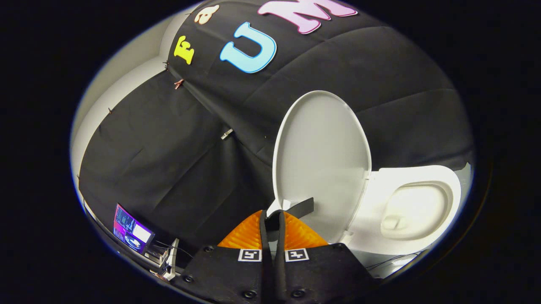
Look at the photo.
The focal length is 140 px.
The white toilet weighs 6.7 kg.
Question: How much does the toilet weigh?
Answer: 6.7 kg

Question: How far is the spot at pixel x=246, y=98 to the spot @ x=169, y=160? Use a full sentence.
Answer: Measured in 3D, the distance from the spot at pixel x=246, y=98 to the spot @ x=169, y=160 is 0.72m.

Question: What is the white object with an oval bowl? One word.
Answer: Toilet

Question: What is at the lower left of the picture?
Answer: A lit screen

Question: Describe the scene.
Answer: A fisheye view shows a white toilet on the right, with a large white oval panel standing upright beside it. Black fabric covers the walls behind, with colorful letters near the top. A gripper with orange fingers and black-and-white markers is at the bottom, and a lit screen is at the lower left.

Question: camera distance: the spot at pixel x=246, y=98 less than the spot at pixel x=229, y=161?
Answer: Yes

